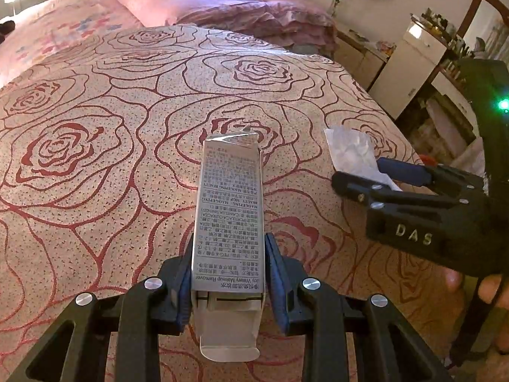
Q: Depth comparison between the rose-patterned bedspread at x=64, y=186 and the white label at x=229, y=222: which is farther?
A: The rose-patterned bedspread
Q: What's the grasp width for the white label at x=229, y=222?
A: 3.1 cm
